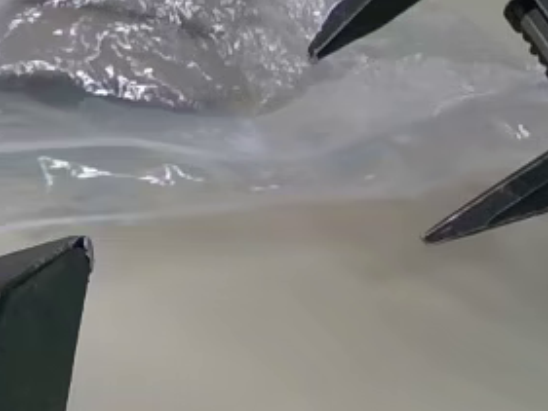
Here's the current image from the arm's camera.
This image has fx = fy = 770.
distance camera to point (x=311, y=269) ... 0.224 m
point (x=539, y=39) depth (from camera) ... 0.228 m
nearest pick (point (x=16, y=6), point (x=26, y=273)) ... Point (x=26, y=273)
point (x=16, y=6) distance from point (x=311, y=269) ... 0.124 m
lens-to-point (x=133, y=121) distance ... 0.240 m
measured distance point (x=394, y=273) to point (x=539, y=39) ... 0.082 m
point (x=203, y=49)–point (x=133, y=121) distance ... 0.042 m
